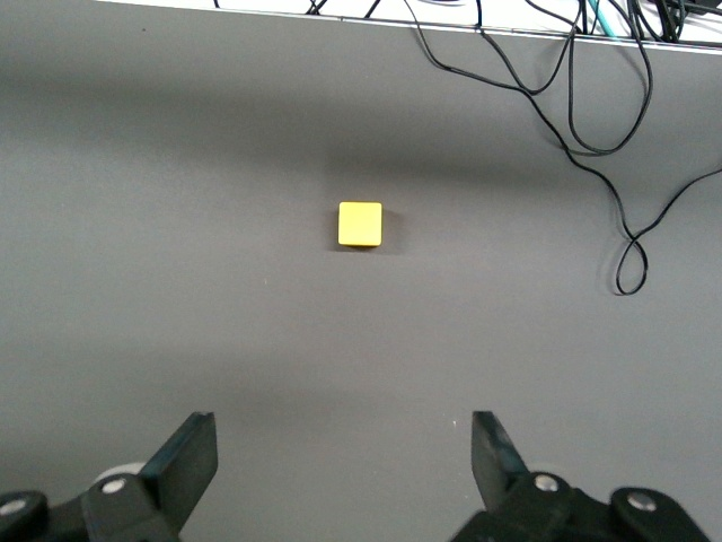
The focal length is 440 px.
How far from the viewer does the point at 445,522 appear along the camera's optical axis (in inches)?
22.52

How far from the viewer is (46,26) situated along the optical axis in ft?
1.853

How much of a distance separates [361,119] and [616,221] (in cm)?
35.3

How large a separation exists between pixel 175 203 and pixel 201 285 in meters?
0.111

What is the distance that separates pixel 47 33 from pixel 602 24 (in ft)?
2.360

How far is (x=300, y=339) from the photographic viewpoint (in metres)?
0.569

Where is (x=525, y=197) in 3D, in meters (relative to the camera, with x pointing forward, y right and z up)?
(0.559, 0.207, 0.097)

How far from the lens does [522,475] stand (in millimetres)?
111

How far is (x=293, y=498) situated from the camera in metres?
0.576

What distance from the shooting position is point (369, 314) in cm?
56.7

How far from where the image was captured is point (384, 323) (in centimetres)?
56.7

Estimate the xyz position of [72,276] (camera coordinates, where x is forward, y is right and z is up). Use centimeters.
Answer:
(57.3, -38.6, -0.4)

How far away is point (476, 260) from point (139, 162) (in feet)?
1.500

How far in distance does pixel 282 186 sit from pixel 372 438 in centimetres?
34.9

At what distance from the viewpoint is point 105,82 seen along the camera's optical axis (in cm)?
56.5

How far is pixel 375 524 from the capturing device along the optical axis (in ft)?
1.885

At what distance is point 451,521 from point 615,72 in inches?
24.34

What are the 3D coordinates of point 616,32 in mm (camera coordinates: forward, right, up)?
(556, 325, 309)
